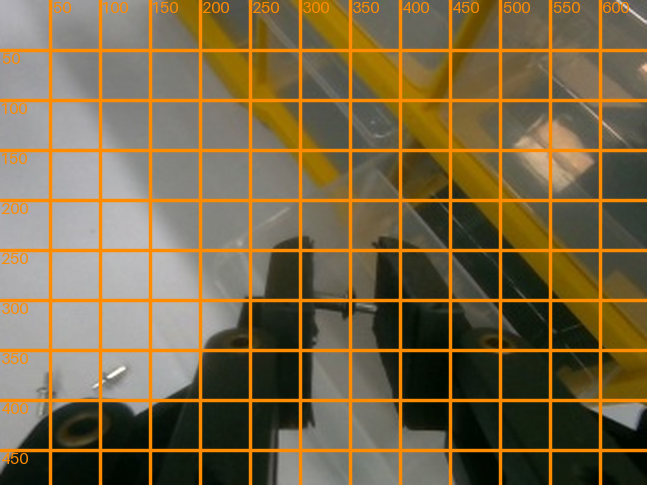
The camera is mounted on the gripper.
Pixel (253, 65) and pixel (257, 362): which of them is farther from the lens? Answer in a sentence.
Of pixel (253, 65) and pixel (257, 362), the one with the larger depth is pixel (253, 65).

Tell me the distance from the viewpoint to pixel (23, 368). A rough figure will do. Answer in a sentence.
From the viewpoint of this photo, pixel (23, 368) is 22 cm away.

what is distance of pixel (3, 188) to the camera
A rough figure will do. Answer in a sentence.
From the lens, pixel (3, 188) is about 26 cm away.

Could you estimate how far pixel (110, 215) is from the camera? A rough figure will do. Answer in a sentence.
The camera depth at pixel (110, 215) is 26 cm.

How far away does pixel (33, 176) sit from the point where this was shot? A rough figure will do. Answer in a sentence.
The range from the camera to pixel (33, 176) is 26 cm.

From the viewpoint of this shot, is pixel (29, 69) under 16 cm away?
no

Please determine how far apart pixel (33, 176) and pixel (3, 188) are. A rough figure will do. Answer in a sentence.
The distance separating pixel (33, 176) and pixel (3, 188) is roughly 2 cm.

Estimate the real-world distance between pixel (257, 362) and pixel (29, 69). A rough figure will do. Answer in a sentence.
In the real scene, pixel (257, 362) and pixel (29, 69) are separated by 33 cm, point to point.

